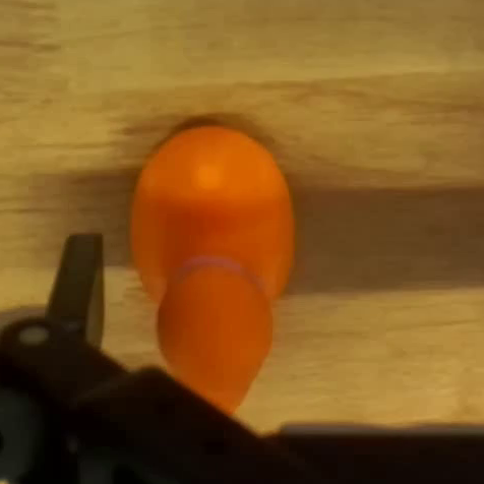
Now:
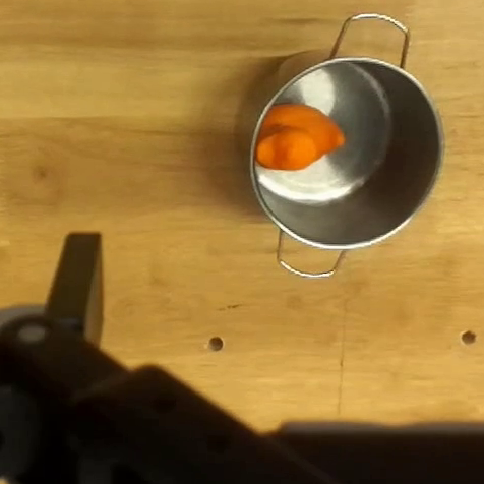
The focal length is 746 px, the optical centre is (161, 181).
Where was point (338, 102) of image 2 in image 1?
out of view
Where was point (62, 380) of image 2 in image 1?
on the gripper
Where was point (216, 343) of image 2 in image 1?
out of view
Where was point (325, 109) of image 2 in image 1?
out of view
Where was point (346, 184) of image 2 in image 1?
out of view
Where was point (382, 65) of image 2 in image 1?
out of view
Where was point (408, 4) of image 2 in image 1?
out of view
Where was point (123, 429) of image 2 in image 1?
on the gripper
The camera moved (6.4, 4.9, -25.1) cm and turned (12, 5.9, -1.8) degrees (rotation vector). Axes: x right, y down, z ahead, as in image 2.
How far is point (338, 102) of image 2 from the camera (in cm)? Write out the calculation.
In image 1: out of view, so can't triangulate
Estimated depth ≈ 41.5 cm
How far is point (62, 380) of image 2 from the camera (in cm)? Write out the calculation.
In image 1: it moves with the camera, so can't triangulate
Estimated depth ≈ 10.3 cm
